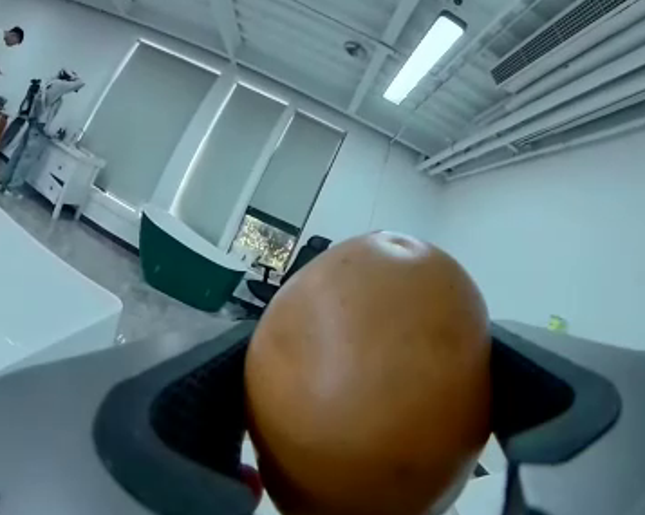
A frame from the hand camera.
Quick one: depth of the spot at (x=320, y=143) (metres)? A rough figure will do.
3.3 m
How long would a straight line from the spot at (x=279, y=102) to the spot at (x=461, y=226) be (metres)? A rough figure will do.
2.7 m
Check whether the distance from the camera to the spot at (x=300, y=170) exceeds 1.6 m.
yep
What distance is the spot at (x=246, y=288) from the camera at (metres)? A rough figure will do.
3.2 m
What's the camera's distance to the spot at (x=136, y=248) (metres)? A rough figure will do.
3.0 m
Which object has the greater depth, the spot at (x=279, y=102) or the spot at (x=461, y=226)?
the spot at (x=279, y=102)
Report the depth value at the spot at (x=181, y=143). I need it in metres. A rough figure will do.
3.0 m
